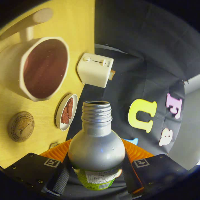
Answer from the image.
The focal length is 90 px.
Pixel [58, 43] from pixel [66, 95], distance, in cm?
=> 33cm
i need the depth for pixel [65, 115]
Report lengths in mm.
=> 372mm
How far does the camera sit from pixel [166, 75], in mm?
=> 881mm
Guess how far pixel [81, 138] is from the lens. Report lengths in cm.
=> 9cm
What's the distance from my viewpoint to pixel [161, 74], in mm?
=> 869mm
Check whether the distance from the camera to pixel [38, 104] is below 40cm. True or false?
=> true
